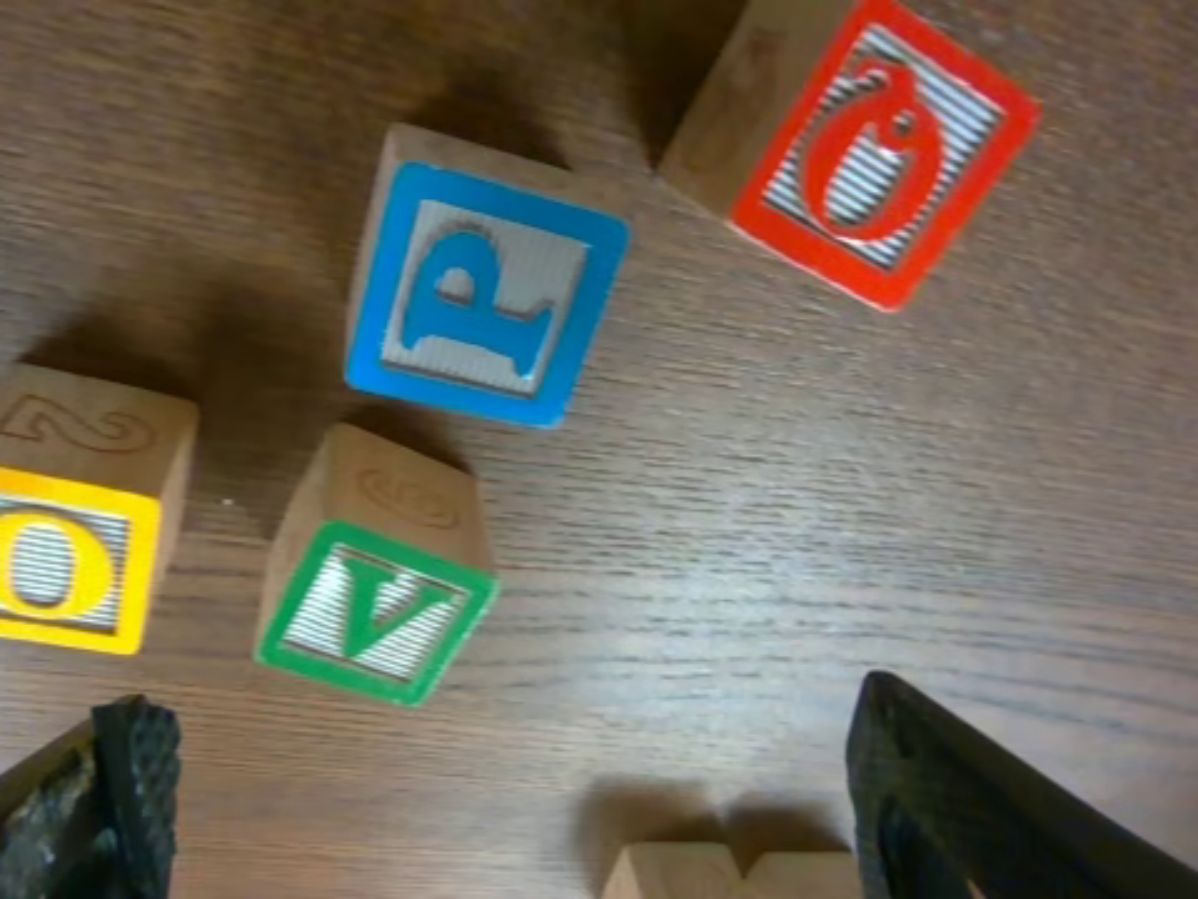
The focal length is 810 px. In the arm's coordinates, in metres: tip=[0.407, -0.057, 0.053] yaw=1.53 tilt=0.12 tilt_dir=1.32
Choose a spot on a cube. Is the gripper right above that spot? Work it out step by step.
Cube: pixel (53, 475)
Going straight down, the gripper lands at: (453, 573)
Gap right in the picture: about -0.054 m
Gap up in the picture: about 0.020 m
Picture right, in the arm's axes = (cos(yaw), sin(yaw)) = (cos(1.53), sin(1.53)) = (0.041, 0.999)
Picture up, in the arm's axes = (-sin(yaw), cos(yaw)) = (-0.999, 0.041)
Move = gap right * picture right + gap up * picture up = -0.054 * (0.041, 0.999) + 0.020 * (-0.999, 0.041) = (-0.022, -0.053) m
Target = tip + move = (0.407, -0.057) + (-0.022, -0.053) = (0.385, -0.110) m
Distance to move = sqrt((-0.022)^2 + (-0.053)^2) = 0.057 m
Lined up (within 0.02 m)? 0.057 >= 0.02, so no
